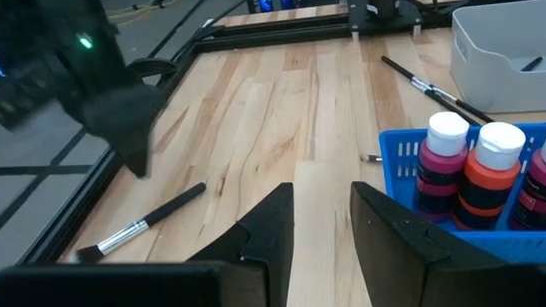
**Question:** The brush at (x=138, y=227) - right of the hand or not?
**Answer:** nope

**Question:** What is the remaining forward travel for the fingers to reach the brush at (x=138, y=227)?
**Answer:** 0.182m from the fingertips.

